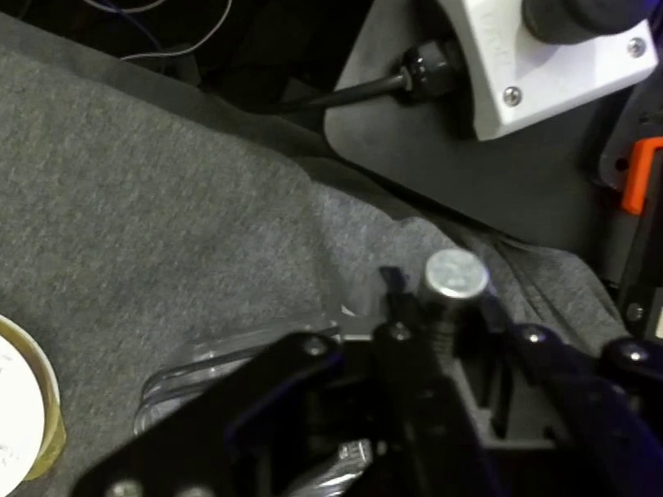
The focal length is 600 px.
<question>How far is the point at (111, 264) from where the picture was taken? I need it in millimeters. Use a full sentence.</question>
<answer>Measured from the camera, the point at (111, 264) is 300 mm away.</answer>
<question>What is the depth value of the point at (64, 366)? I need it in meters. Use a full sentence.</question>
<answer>The camera is separated from the point at (64, 366) by 0.303 m.</answer>
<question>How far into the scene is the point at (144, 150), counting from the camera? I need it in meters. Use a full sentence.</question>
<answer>From where the picture was taken, the point at (144, 150) is about 0.297 m away.</answer>
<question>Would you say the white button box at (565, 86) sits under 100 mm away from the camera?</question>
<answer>Nope</answer>
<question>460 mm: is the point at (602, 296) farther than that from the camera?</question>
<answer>Nope</answer>
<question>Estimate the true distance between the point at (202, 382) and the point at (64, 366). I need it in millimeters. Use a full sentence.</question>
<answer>The point at (202, 382) and the point at (64, 366) are 84 mm apart.</answer>
